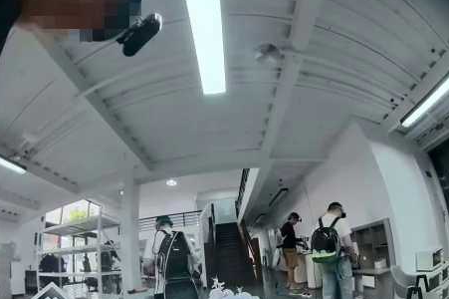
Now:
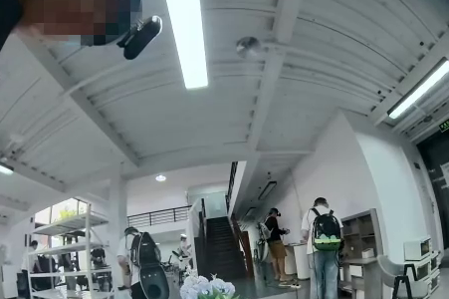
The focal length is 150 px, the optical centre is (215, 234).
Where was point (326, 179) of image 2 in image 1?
[338, 187]
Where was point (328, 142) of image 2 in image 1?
[341, 149]
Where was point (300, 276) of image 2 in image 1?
[310, 285]
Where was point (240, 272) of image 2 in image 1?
[248, 279]
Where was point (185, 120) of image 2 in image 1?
[200, 125]
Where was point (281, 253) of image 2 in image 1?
[292, 262]
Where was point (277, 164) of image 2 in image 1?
[289, 172]
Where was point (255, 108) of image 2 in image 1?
[269, 115]
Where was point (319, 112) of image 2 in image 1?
[332, 119]
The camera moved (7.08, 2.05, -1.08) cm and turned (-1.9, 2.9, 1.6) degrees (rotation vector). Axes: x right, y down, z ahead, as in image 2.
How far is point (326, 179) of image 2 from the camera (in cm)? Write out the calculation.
In image 1: (338, 187)
Lens distortion: too large to triangulate
Depth by eye ≈ 228.2 cm
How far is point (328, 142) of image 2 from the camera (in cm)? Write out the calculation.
In image 1: (341, 149)
Lens distortion: too large to triangulate
Depth by eye ≈ 200.0 cm
